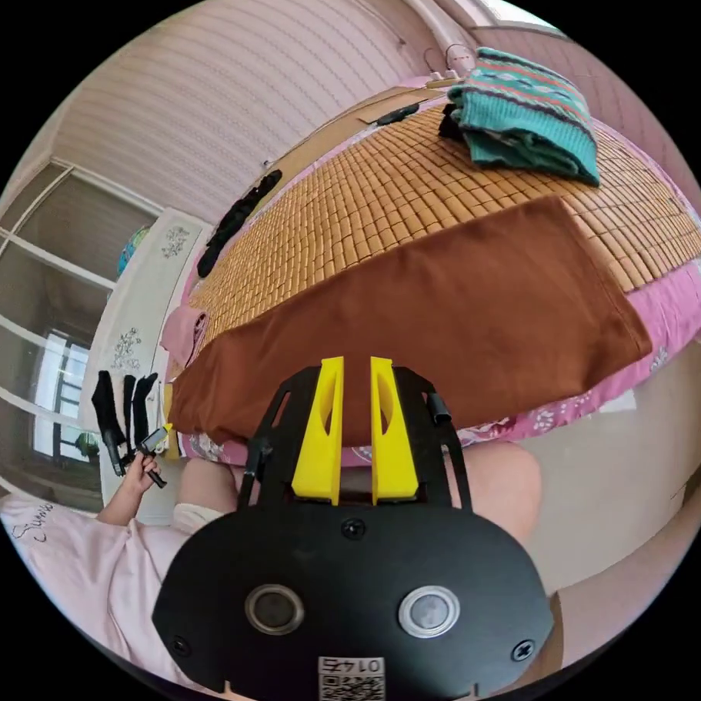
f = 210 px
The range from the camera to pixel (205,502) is 13.9 in.
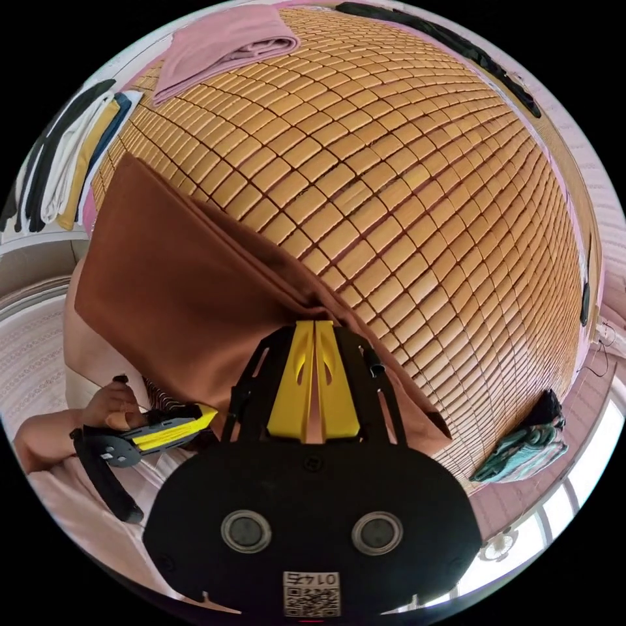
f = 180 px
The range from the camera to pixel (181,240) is 4.9 in.
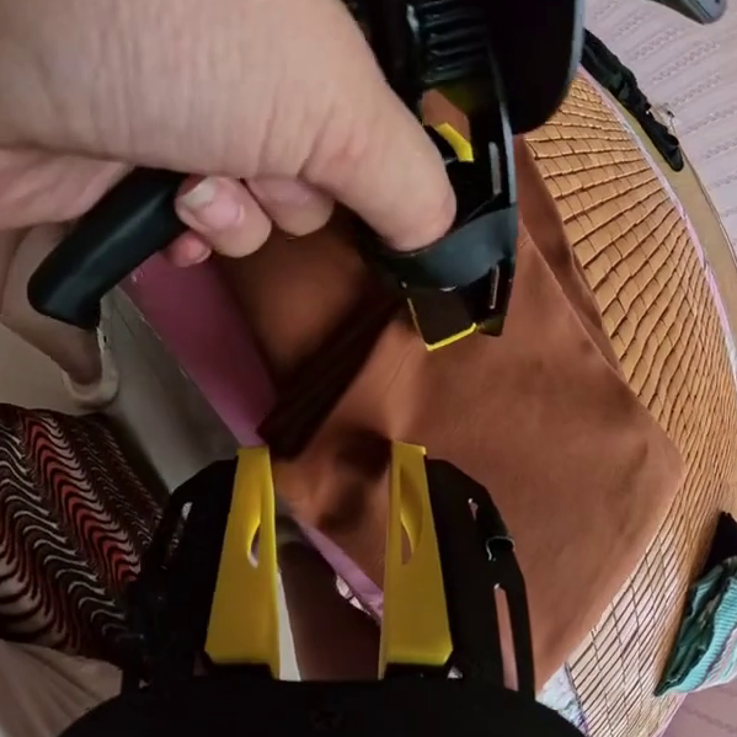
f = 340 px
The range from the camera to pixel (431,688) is 1.5 in.
